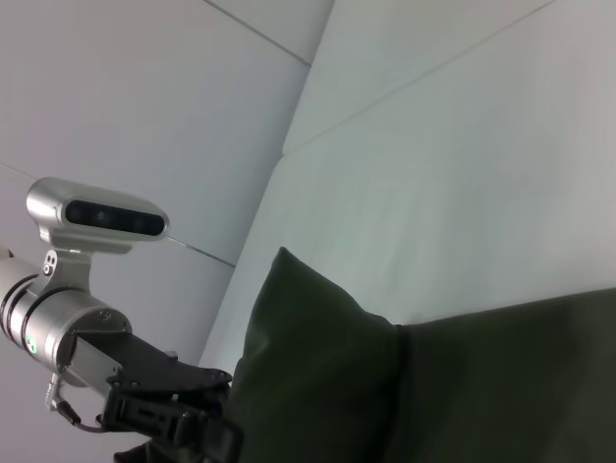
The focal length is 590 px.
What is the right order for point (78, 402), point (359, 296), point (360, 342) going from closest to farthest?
1. point (360, 342)
2. point (359, 296)
3. point (78, 402)

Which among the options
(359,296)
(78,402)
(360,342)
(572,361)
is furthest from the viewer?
(78,402)

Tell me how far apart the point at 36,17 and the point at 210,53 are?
28.5 centimetres

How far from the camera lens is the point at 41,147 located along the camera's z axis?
38.10 inches

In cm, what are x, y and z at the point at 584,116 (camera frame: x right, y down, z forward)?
(19.6, -8.2, 42.7)

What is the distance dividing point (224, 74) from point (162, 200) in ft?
0.852

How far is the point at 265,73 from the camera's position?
113.4cm

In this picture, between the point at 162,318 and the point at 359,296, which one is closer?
the point at 359,296

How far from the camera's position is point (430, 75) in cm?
67.3

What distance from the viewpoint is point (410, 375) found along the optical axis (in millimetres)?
435

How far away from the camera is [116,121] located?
1018 mm

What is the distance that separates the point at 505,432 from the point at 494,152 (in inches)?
9.69

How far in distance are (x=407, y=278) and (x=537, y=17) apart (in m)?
0.259

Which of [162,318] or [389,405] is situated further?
[162,318]

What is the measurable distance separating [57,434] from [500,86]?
84.1 cm

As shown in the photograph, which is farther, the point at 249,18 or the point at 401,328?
the point at 249,18

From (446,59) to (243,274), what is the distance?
0.484 m

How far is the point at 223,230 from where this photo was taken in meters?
1.090

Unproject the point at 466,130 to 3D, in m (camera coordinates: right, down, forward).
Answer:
(0.147, -0.094, 0.557)

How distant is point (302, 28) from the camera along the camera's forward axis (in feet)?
3.825

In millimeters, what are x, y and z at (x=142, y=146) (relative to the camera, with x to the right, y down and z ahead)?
(-285, -146, 1036)

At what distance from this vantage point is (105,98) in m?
1.011

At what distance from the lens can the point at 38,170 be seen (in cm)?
96.6
